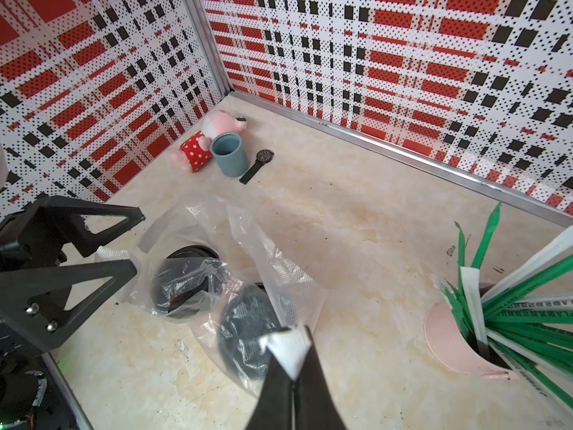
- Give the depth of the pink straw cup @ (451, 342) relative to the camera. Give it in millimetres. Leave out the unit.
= 308
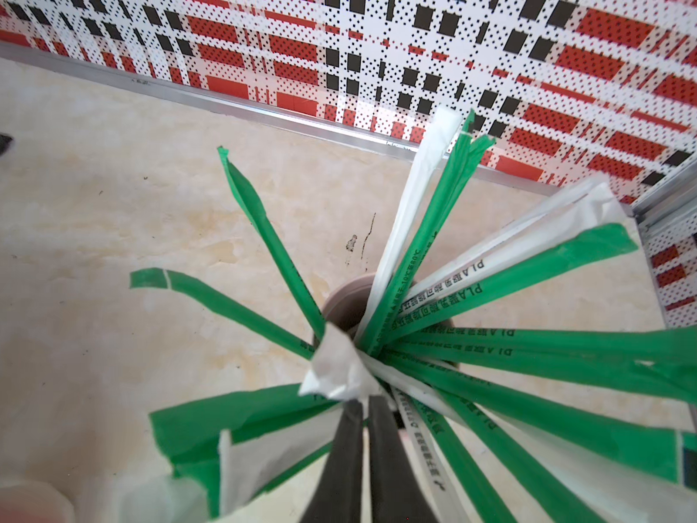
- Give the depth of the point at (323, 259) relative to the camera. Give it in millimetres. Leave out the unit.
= 335
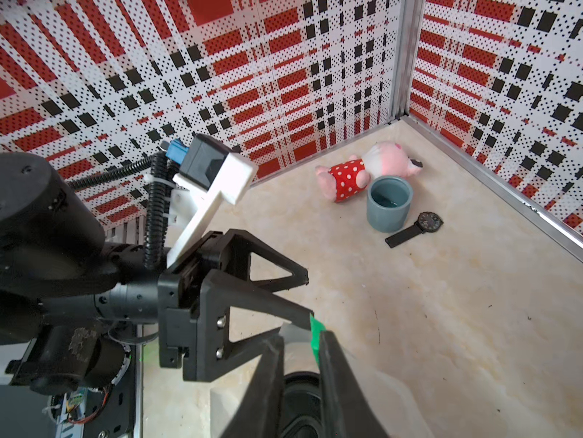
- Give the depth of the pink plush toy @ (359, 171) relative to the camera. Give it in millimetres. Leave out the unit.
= 478
